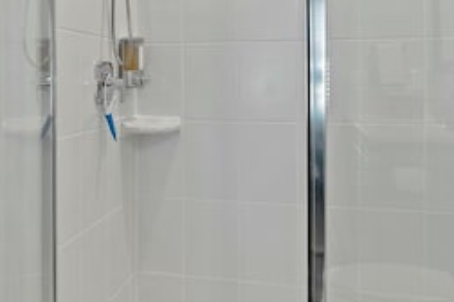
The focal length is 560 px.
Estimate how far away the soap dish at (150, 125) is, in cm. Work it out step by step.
Edges: (119, 125), (181, 125)
True size ≈ 21.8 cm
Apparent size = 181 − 119 = 62 px
Distance = focal length × true size / apparent size = 560 × 21.8 / 62 = 196.9 cm
